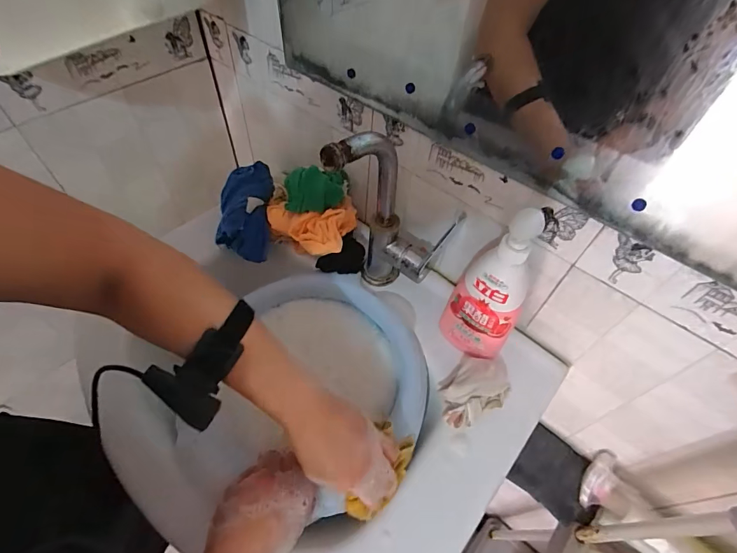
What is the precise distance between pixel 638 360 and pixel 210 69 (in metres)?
0.775

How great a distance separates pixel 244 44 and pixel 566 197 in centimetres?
51.0

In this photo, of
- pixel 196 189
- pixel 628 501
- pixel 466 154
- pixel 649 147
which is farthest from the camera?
pixel 196 189

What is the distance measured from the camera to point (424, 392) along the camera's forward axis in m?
0.504

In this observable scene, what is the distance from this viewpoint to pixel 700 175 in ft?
1.012

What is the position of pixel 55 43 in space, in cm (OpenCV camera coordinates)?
(-30.5, -22.7, 37.9)

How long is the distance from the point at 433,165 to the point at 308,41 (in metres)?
0.302

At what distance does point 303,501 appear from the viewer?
0.386 metres

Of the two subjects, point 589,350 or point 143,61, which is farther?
point 143,61

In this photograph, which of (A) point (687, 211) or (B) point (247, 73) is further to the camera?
(B) point (247, 73)

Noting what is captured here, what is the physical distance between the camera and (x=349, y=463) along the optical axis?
14.19 inches

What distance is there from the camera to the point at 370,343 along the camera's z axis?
21.70 inches

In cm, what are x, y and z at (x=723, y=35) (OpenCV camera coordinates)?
(23.0, -15.6, 25.2)

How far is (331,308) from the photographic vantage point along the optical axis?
0.574 meters

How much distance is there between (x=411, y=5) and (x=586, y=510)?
1.150 m

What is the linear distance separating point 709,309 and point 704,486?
292 millimetres

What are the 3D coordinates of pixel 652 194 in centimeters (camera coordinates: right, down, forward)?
(24.5, -7.1, 33.6)

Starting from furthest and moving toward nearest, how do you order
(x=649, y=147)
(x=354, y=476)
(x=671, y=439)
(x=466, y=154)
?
(x=671, y=439), (x=466, y=154), (x=354, y=476), (x=649, y=147)

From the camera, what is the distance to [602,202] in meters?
0.366

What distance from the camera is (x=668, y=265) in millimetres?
365

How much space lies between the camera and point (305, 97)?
56.7 centimetres

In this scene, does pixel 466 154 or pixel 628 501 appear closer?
pixel 466 154

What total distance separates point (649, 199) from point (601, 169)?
0.047 meters
